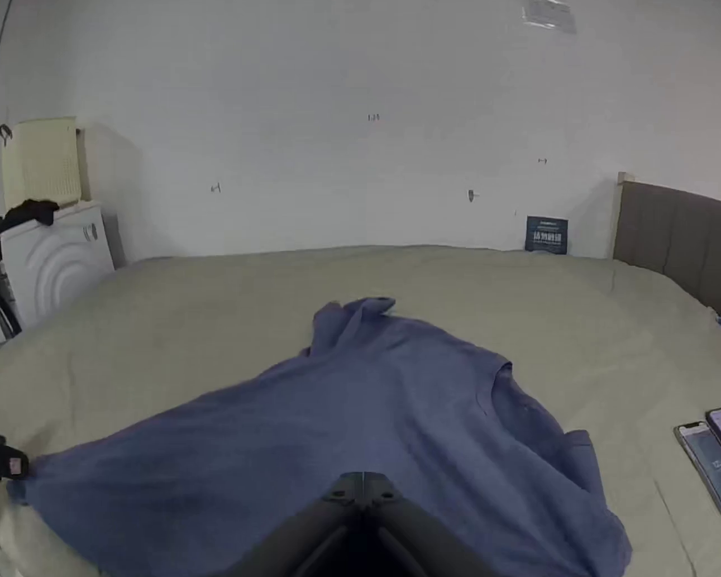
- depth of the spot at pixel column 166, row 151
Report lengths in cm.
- Around 113.8 centimetres.
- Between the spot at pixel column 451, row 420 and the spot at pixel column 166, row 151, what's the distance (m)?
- Around 1.454 metres.
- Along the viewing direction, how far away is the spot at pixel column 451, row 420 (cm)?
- Around 28.1 centimetres.
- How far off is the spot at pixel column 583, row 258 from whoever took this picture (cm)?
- Around 97.6 centimetres.
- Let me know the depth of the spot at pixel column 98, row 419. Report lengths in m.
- Around 0.305 metres.
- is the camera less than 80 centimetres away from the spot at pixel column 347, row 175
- No.
